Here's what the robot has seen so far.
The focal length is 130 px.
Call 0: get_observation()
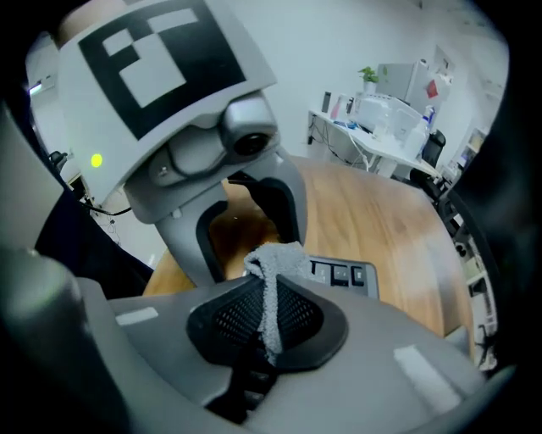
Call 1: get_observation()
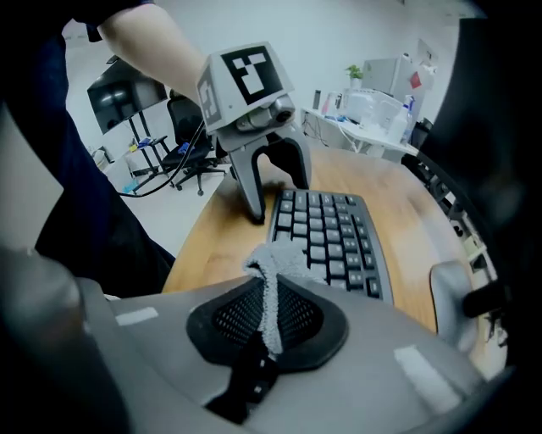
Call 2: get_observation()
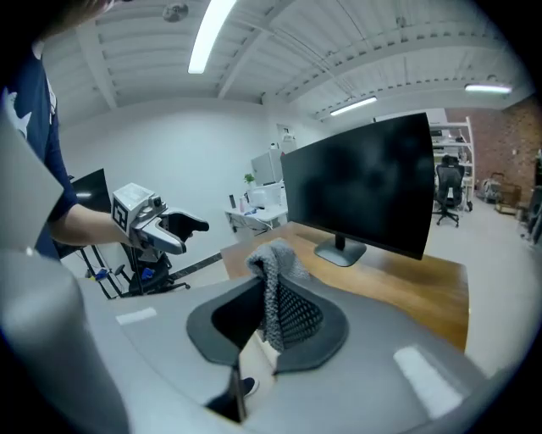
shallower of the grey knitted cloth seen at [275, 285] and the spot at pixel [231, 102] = The grey knitted cloth seen at [275, 285].
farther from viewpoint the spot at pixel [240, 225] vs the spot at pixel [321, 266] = The spot at pixel [240, 225].
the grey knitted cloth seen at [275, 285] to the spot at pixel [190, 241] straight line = 203.1 cm.
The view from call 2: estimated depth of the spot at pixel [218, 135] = 179.3 cm.
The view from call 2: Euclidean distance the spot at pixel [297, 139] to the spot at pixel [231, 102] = 156.0 cm.
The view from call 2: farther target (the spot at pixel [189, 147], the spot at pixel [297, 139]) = The spot at pixel [297, 139].
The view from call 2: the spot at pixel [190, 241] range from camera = 168.1 cm.
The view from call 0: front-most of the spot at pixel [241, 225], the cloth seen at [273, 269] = The cloth seen at [273, 269].
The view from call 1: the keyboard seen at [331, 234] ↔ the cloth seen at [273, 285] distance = 8.7 cm.
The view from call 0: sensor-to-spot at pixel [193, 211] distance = 8.8 cm.
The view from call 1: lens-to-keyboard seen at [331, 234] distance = 13.9 cm.
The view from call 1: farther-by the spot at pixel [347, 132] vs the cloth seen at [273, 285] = 43.7 cm.
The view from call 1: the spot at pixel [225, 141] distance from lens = 12.0 cm.
